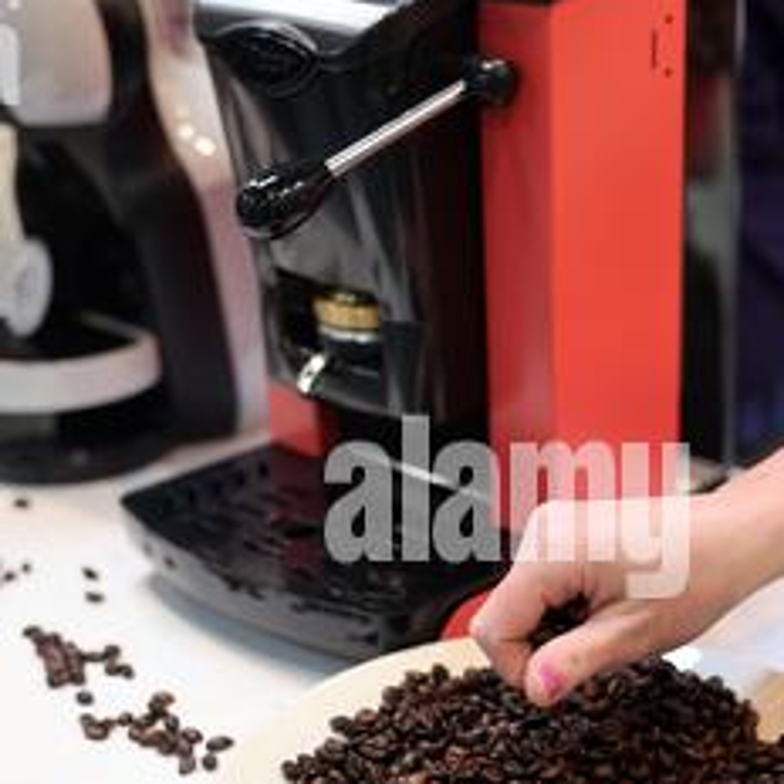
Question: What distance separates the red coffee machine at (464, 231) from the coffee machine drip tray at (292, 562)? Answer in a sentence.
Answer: The red coffee machine at (464, 231) and the coffee machine drip tray at (292, 562) sit about 0.6ft from each other.

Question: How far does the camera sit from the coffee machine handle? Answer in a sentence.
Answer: In this image, the depth of the coffee machine handle is roughly 3.9ft.

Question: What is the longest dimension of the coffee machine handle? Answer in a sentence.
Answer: The estimated length of the coffee machine handle is 0.4ft.

